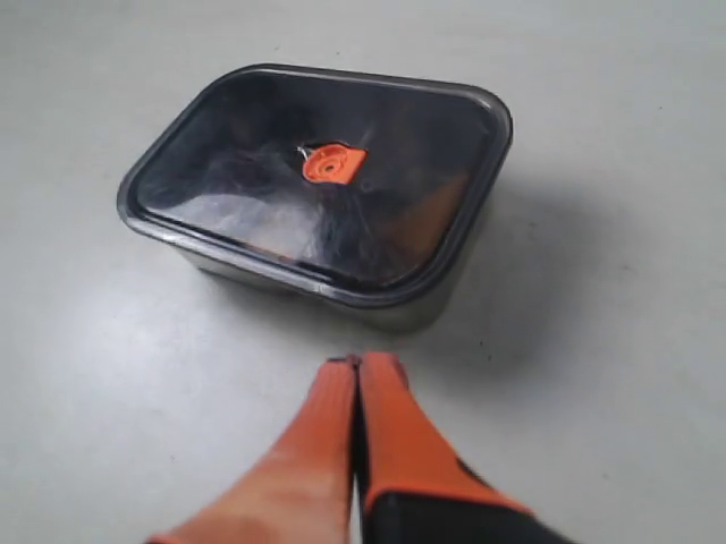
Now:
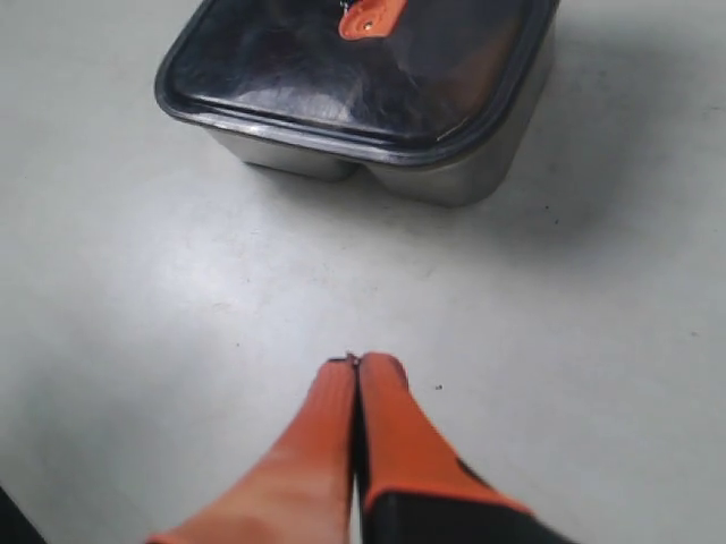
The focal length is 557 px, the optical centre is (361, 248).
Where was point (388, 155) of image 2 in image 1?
[341, 294]
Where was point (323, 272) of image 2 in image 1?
[268, 391]
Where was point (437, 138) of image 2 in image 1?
[387, 283]
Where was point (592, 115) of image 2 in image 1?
[523, 261]
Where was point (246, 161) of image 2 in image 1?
[199, 267]
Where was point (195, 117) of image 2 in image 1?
[156, 233]
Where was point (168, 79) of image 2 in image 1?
[131, 192]
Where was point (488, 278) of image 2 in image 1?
[426, 411]
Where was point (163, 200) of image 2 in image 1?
[109, 298]
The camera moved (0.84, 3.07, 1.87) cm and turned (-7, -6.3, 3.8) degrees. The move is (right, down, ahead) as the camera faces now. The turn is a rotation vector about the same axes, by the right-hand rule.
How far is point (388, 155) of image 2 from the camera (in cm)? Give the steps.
Same point in image 1: (341, 294)
Lens distortion: small
Without the rotation = (341, 294) rotated by (7, 6.3, -3.8) degrees = (403, 225)
Disparity in y = 225 − 155 = 70 px
Pixels from centre = 225 − 248 = -23 px
Depth = (focal length × move down − pixels from centre × move ahead) ÷ disparity = (557 × 3.07 − (-23) × 1.87) ÷ 70 = (1709.99 − (-43.01)) ÷ 70 = 1753 ÷ 70 = 25.0 cm
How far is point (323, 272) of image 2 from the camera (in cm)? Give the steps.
Same point in image 1: (268, 391)
Lens distortion: small
Without the rotation = (268, 391) rotated by (7, 6.3, -3.8) degrees = (339, 323)
Disparity in y = 323 − 272 = 51 px
Pixels from centre = 323 − 248 = 75 px
Depth = (focal length × move down − pixels from centre × move ahead) ÷ disparity = (557 × 3.07 − 75 × 1.87) ÷ 51 = (1709.99 − 140.25) ÷ 51 = 1569.74 ÷ 51 = 30.8 cm
